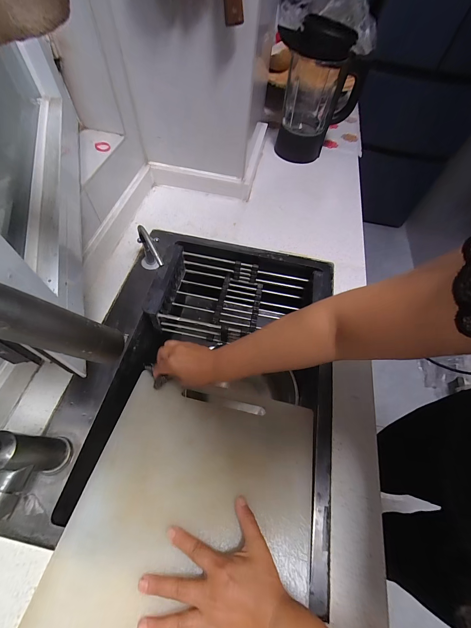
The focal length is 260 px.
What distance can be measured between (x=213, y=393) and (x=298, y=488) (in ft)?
0.645

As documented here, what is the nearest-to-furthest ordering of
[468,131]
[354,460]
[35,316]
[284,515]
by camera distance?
[35,316] → [284,515] → [354,460] → [468,131]

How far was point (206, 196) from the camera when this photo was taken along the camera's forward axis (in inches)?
29.08

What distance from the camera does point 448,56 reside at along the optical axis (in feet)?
3.328

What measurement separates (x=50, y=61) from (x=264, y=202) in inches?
20.20

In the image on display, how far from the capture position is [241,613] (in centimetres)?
28.1

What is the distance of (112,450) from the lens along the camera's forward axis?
0.409m

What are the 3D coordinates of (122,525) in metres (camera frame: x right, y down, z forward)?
(-0.149, 0.279, 0.347)

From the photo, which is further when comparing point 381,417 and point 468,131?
point 468,131

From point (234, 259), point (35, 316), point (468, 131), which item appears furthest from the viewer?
point (468, 131)

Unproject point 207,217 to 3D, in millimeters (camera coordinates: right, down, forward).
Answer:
(-74, -252, 689)

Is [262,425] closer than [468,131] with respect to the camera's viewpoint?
Yes

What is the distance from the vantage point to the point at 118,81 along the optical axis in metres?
0.534

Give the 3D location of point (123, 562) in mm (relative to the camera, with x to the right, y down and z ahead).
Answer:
(-138, 306, 324)

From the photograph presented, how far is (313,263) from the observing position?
25.04 inches

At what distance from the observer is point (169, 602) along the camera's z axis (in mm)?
300

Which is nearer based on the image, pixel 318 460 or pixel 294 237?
pixel 318 460

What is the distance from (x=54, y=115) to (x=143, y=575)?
0.714 metres

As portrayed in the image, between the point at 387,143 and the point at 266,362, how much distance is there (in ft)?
4.541

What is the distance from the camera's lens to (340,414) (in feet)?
1.473

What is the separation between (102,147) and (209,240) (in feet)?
0.967

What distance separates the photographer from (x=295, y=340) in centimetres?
37.4

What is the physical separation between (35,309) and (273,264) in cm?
55.9
